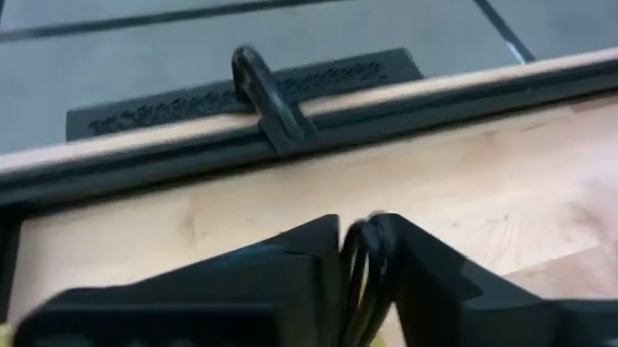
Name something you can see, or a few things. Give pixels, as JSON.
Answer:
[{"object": "plain black cable", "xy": [363, 263]}]

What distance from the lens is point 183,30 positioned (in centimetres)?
141.1

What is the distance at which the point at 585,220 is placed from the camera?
199 millimetres

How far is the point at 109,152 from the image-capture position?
0.198m

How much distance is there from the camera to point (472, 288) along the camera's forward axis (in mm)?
60

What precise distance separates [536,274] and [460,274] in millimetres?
155

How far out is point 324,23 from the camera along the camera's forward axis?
58.37 inches

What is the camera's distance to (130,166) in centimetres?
19.7

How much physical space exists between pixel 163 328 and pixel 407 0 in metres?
1.818

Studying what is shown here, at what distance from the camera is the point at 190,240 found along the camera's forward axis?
7.53 inches

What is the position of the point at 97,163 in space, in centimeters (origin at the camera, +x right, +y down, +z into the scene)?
(-11.3, -0.6, 19.6)

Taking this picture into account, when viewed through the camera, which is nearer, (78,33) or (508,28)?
(78,33)

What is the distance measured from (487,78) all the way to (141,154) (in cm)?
22.6

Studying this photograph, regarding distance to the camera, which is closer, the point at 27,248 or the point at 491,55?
the point at 27,248

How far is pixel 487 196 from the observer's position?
0.677ft

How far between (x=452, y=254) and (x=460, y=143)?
0.169 meters

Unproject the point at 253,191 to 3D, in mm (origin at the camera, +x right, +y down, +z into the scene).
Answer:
(-31, 10, 206)

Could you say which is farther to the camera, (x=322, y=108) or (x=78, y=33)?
(x=78, y=33)
